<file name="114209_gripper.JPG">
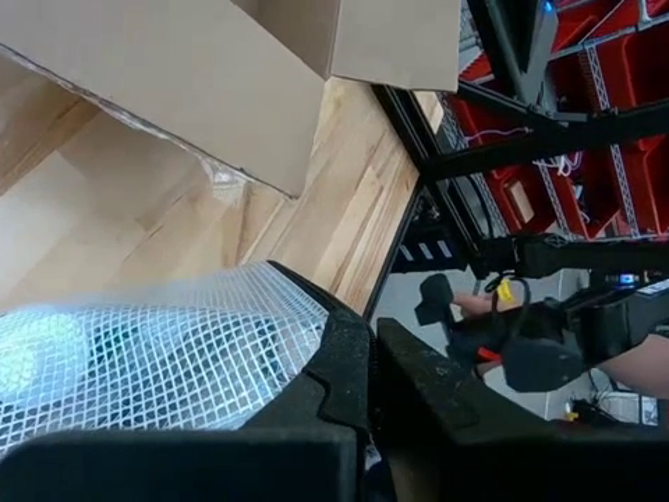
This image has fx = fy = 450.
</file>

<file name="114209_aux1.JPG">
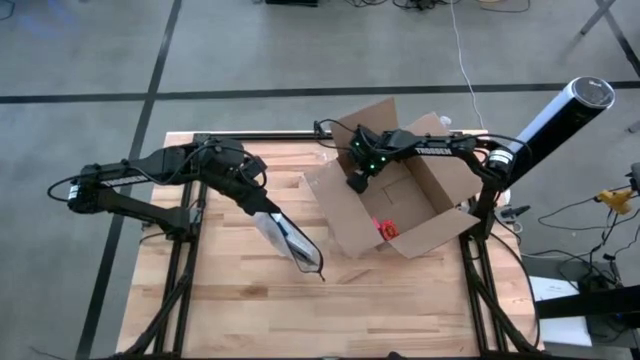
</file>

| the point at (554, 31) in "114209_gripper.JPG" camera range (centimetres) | 136.3 |
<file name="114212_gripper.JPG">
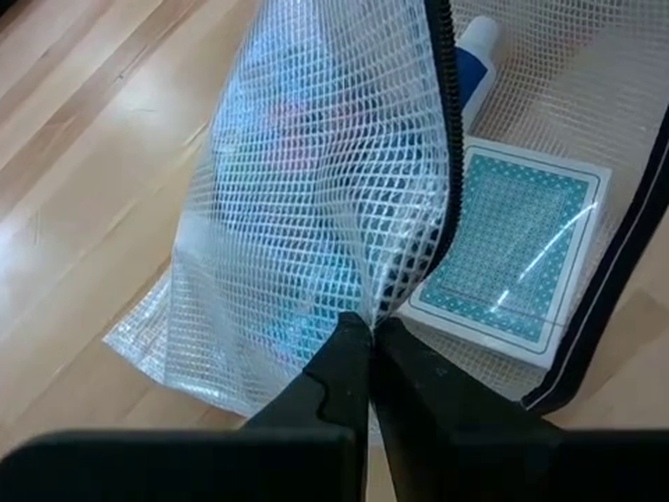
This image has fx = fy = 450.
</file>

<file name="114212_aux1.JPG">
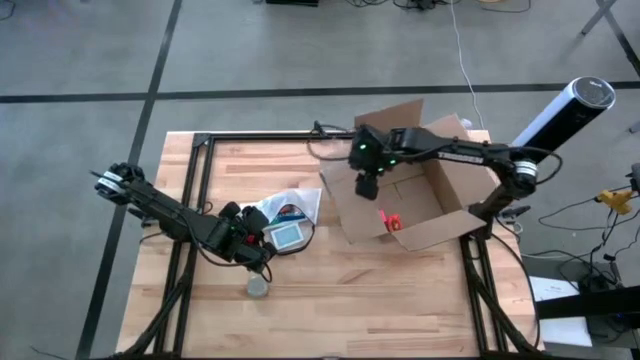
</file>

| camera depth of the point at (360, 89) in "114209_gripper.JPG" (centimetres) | 66.9 |
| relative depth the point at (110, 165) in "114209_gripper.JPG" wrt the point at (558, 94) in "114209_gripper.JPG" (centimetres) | -193.5 |
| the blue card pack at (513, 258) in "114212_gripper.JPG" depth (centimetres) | 20.5 |
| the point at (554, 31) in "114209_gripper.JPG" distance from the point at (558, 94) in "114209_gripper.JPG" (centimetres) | 105.8 |
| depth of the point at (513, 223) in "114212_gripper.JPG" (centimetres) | 21.0 |
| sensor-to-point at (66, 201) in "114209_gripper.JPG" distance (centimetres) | 33.5 |
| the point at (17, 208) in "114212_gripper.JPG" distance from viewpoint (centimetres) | 27.9 |
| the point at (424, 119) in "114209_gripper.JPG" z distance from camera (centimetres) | 76.5 |
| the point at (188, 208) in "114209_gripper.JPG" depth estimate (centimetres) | 41.9 |
